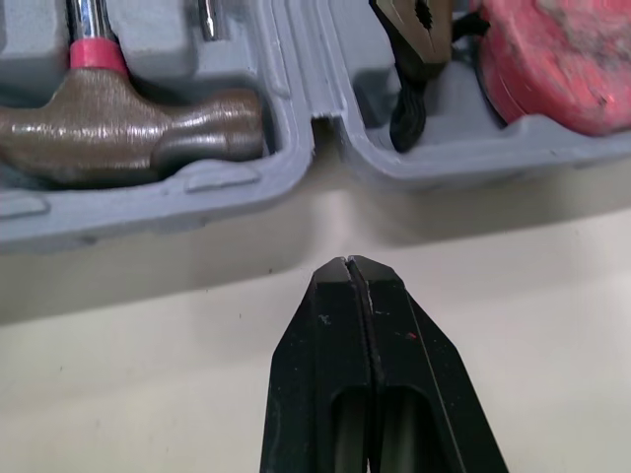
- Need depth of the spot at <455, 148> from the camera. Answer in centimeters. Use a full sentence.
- The spot at <455, 148> has a depth from the camera of 9.3 cm.
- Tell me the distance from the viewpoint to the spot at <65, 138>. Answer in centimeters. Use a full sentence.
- The spot at <65, 138> is at a depth of 7.8 cm.
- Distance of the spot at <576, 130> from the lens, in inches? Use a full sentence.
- In this image, the depth of the spot at <576, 130> is roughly 4.0 in.
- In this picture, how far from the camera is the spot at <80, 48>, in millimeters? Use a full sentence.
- The spot at <80, 48> lies at roughly 86 mm from the camera.
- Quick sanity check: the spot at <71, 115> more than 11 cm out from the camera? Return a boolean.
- False
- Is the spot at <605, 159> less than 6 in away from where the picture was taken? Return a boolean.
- True
